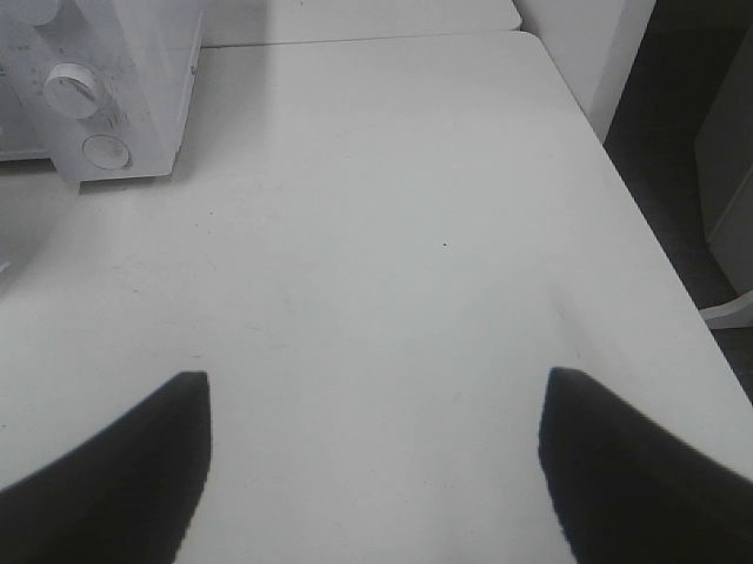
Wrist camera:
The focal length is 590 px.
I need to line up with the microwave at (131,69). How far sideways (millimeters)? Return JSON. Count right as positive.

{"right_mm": -173}

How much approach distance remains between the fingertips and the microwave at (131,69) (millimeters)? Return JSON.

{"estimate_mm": 360}

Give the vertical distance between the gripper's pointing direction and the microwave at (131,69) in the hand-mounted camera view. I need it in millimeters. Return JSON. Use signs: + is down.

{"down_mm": -47}

